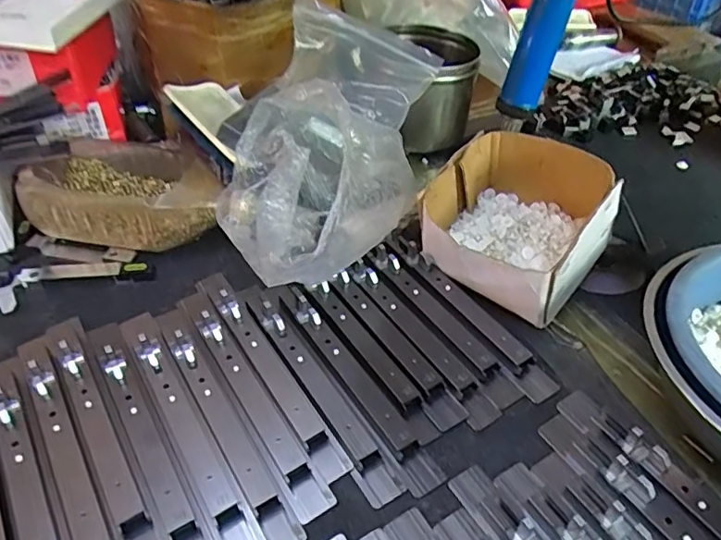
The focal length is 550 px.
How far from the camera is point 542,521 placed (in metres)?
0.33

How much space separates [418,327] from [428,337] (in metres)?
0.01

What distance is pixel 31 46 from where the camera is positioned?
19.29 inches

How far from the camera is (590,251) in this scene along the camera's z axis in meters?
0.45

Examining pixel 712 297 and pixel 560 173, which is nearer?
pixel 712 297

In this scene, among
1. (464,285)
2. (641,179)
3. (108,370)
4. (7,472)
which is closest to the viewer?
(7,472)

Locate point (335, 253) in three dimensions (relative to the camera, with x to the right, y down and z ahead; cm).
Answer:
(-2.0, -1.3, 45.2)

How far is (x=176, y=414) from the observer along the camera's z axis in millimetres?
377

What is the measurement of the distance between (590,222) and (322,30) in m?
0.32

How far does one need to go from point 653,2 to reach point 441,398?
8.533 ft

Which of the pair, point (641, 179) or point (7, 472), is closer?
point (7, 472)

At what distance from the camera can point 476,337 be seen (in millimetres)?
433

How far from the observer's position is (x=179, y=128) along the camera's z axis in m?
0.61

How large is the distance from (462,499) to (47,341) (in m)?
0.33

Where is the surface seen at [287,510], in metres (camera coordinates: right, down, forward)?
(-0.044, 0.146, 0.335)

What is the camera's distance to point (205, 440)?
361 millimetres

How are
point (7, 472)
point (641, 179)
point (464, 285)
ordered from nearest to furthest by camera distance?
point (7, 472)
point (464, 285)
point (641, 179)

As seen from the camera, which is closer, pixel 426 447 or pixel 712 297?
pixel 426 447

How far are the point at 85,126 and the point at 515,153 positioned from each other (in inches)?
17.95

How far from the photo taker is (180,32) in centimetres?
56.8

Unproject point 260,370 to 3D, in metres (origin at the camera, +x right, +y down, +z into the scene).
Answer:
(-0.073, 0.073, 0.404)

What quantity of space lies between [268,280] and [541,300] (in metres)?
0.21

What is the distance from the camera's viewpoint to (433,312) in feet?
1.50
